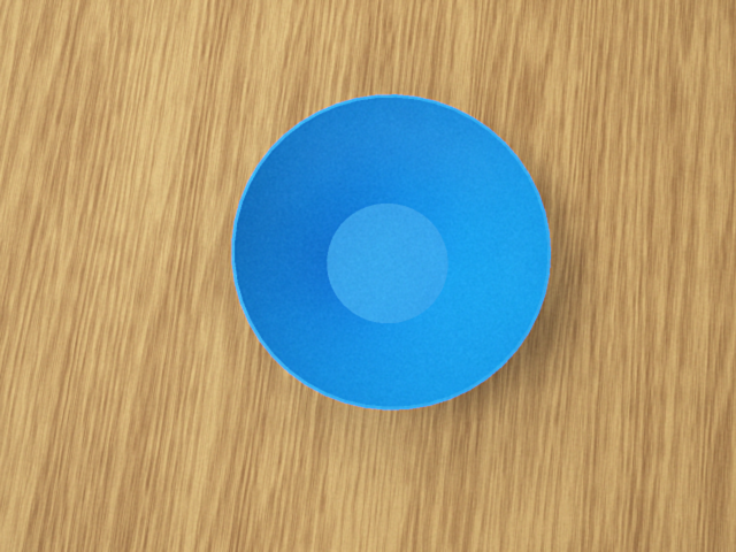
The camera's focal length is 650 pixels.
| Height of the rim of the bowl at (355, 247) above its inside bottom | 44 millimeters |
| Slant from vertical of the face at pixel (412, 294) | 90° |
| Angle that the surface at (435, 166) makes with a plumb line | 40° |
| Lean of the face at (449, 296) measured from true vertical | 42° |
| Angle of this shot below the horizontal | 83° |
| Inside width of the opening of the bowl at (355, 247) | 129 millimeters |
